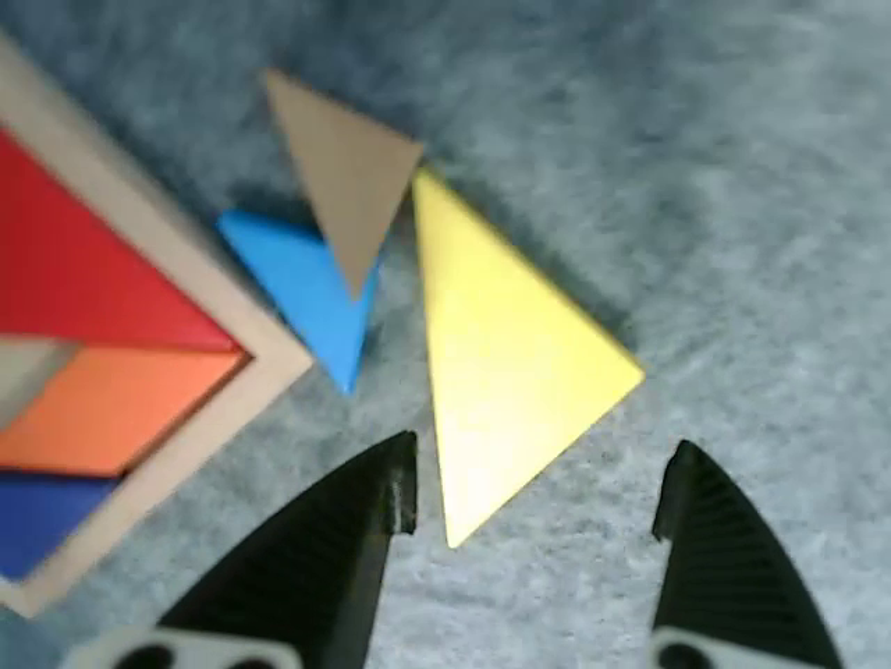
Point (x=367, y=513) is 0.06 metres above the table.
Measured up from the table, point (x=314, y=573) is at 0.07 metres.
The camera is 0.14 metres above the table.
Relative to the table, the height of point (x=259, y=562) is 0.07 metres.
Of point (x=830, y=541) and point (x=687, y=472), point (x=830, y=541) is lower.
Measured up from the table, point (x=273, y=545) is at 0.07 metres.
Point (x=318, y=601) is 0.08 metres above the table.
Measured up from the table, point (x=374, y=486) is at 0.05 metres.
